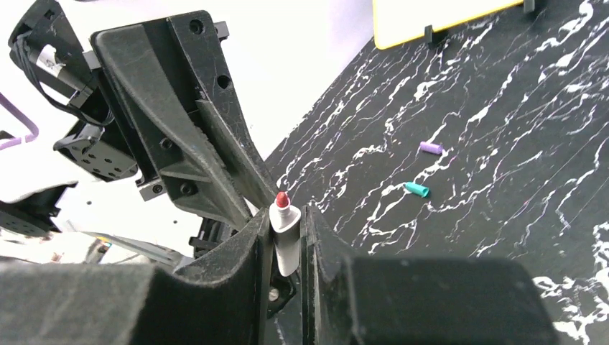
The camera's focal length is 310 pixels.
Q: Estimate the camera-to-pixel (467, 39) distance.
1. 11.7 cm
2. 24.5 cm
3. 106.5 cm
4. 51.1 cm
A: 4
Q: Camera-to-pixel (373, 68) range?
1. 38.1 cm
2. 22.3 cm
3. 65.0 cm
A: 3
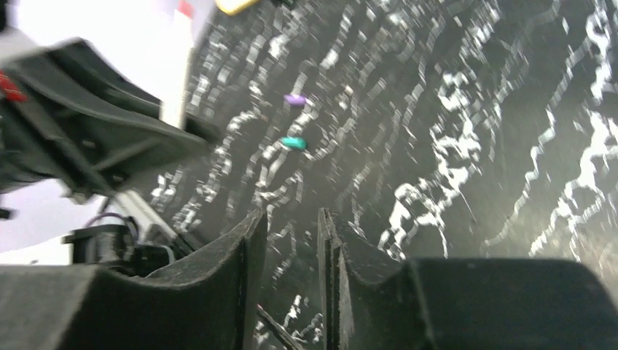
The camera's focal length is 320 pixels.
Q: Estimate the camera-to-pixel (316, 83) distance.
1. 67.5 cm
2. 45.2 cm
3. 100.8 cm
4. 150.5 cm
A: 2
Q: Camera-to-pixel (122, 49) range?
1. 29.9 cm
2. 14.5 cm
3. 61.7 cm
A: 3
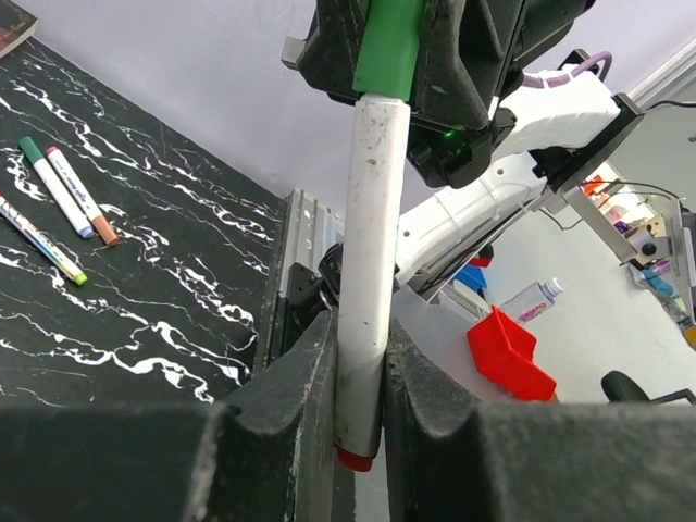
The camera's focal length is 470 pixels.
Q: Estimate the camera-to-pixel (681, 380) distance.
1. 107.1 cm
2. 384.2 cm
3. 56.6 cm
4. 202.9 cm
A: 4
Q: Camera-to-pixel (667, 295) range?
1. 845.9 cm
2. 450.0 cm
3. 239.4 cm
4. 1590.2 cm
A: 3
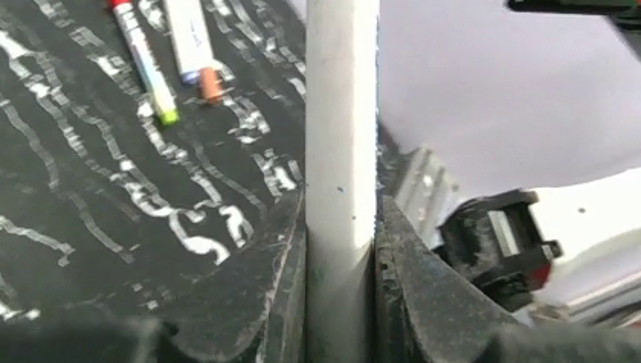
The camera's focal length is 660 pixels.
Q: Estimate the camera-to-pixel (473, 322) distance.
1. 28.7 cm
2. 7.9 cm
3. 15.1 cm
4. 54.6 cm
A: 2
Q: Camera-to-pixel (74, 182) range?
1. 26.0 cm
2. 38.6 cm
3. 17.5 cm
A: 2
